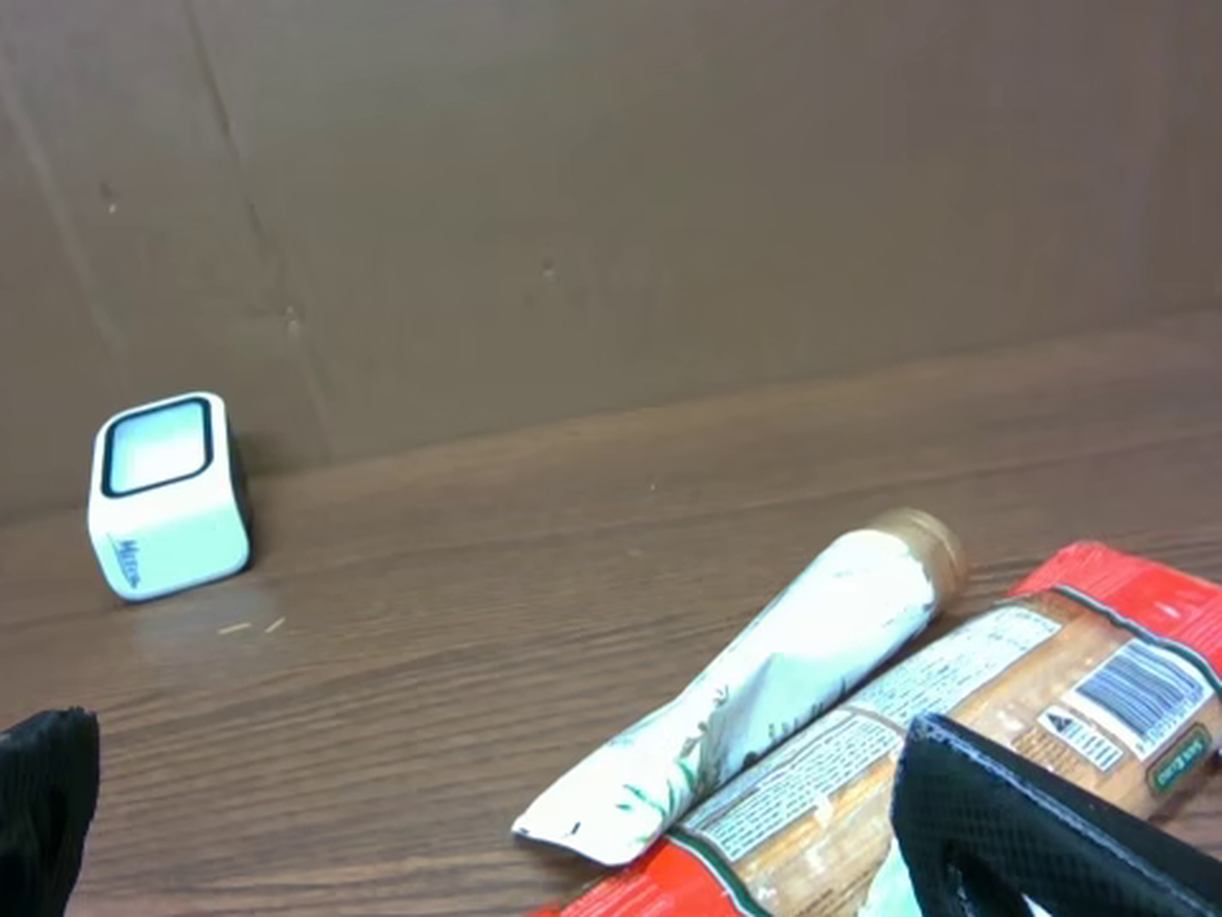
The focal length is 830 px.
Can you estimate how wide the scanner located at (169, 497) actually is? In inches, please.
3.6 inches.
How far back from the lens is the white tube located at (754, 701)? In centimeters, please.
28.9 centimeters.
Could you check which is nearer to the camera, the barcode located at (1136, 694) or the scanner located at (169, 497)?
The barcode.
